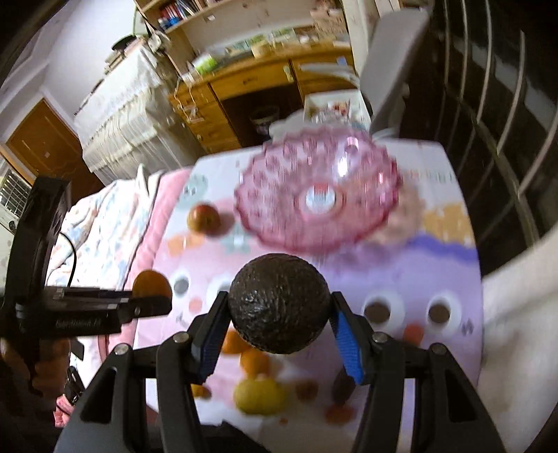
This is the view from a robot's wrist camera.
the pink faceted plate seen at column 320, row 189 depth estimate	39.6 centimeters
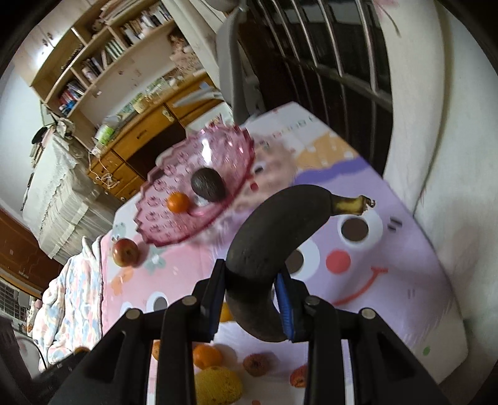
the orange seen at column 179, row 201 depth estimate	35.7 centimeters
